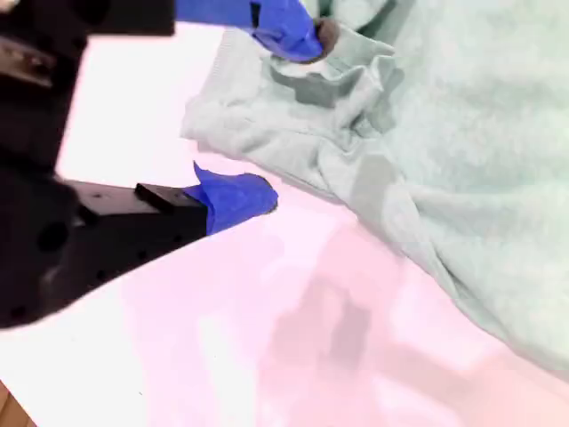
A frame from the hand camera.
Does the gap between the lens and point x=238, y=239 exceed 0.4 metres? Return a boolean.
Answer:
False
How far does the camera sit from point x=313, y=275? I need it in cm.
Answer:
16.1 centimetres.
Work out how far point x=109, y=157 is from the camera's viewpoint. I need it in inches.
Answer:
9.7 inches.
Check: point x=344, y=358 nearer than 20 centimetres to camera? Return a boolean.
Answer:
True
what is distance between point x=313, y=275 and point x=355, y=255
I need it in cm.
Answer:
2.3 centimetres.
